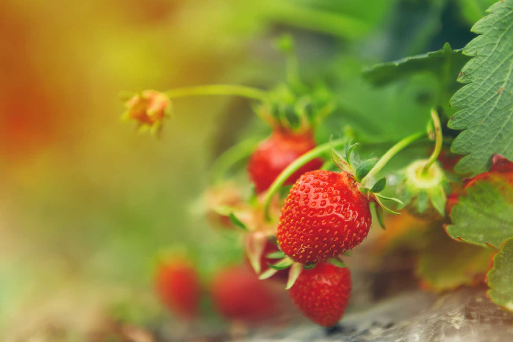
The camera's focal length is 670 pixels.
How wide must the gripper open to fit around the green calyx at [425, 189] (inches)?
Roughly 0.6 inches.
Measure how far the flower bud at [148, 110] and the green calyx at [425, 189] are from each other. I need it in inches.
The distance is about 3.5 inches.
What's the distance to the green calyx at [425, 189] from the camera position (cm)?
Estimated at 18.8 centimeters.
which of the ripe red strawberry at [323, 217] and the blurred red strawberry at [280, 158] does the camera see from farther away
The farther one is the blurred red strawberry.
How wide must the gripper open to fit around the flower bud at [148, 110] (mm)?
About 15 millimeters, judging by the image.
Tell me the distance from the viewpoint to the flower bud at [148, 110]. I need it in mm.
Maybe 211 millimeters.
